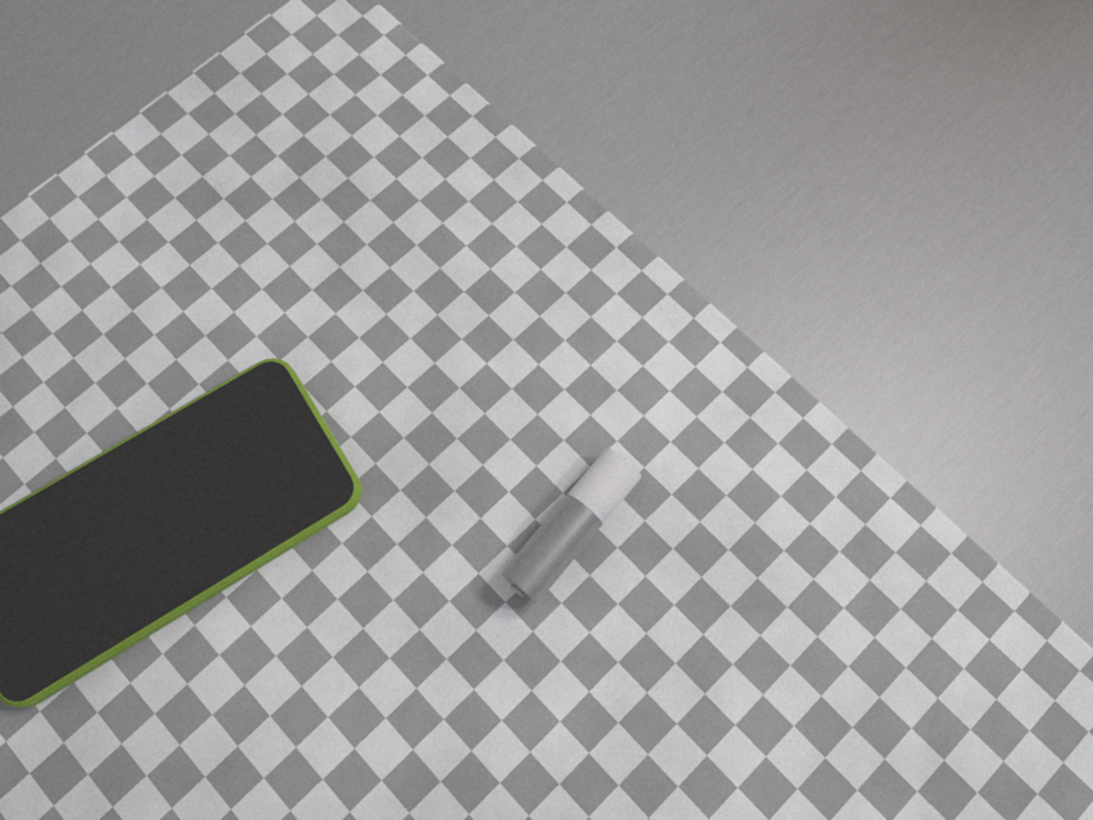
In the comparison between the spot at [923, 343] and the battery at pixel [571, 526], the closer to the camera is the battery at pixel [571, 526].
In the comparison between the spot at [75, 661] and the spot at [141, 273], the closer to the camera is the spot at [75, 661].
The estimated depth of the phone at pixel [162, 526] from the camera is 36.9 cm.
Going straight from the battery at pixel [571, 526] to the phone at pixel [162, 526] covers 16.2 cm.
